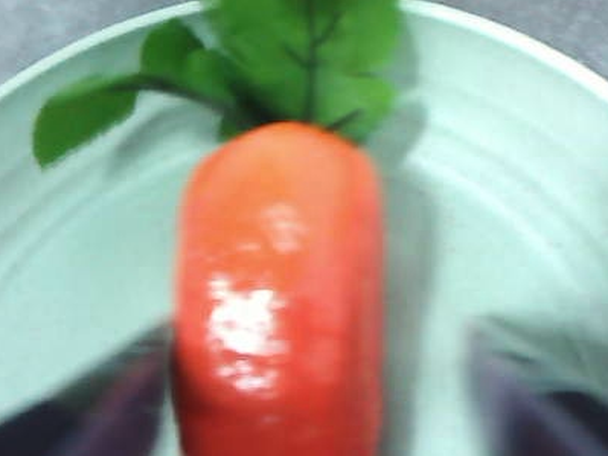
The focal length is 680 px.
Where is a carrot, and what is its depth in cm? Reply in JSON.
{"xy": [276, 339], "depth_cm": 11.0}
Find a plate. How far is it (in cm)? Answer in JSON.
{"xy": [550, 214], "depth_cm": 14.7}
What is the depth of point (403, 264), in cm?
15.0
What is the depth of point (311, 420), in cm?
10.9
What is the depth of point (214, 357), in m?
0.111
